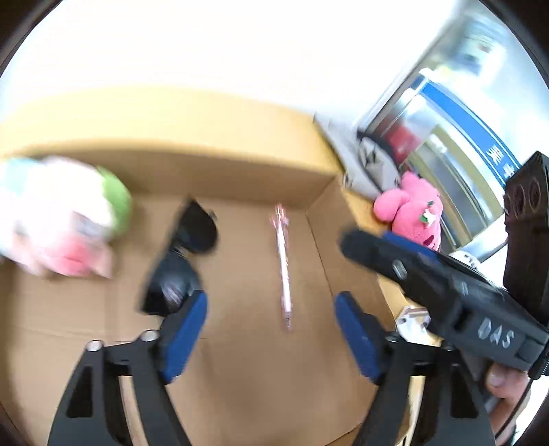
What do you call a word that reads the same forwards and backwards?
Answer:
A word that reads the same in both directions is called a palindrome.
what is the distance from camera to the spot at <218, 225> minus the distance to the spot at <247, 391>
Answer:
0.094 m.
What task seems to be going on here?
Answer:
Someone seems to be using a hand-held gripper to pick up or sort items in a cardboard box.
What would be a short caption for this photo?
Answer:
Open gripper over a box of items
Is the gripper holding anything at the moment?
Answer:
No, the gripper's fingers are open with nothing between them.
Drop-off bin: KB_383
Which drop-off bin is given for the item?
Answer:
The drop-off bin is KB_383.
